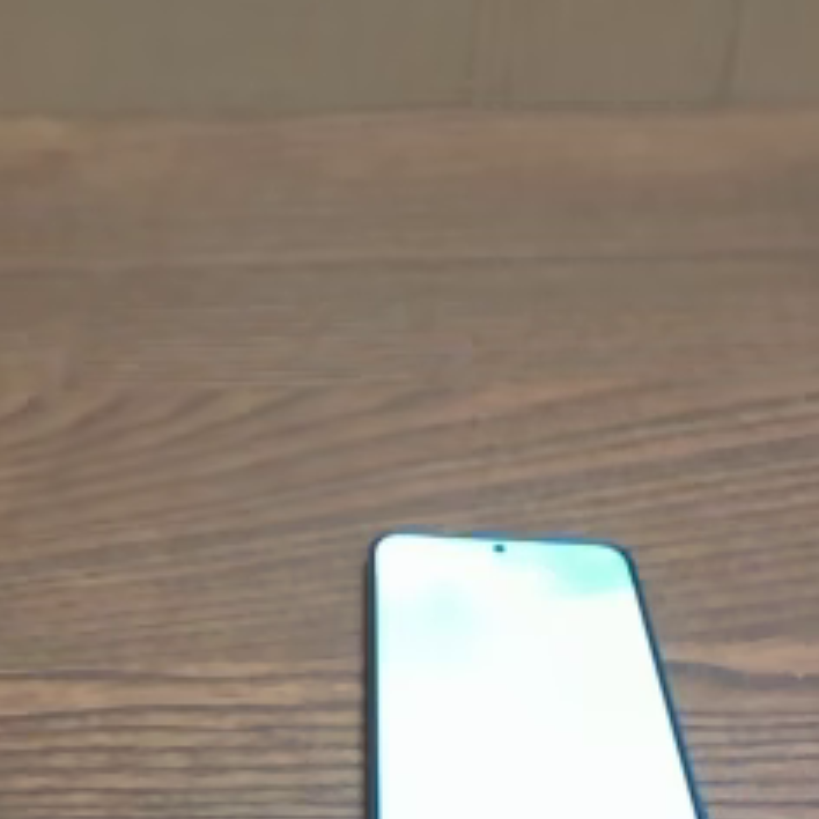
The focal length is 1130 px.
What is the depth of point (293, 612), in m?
0.317
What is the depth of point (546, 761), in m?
0.269
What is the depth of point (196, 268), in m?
0.481
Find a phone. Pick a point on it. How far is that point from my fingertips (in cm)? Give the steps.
Where the fingertips would meet: pixel (242, 661), depth ≈ 9.5 cm
Phone: pixel (532, 786), depth ≈ 26.4 cm
Ahead = object depth − fingertip depth = 26.4 − 9.5 = 16.9 cm
Right of the fingertips ≈ 6.7 cm
Down from the fingertips ≈ 8.9 cm
Distance = √(ahead² + right² + down²) = √(16.9² + 6.7² + 8.9²) = 20.2 cm
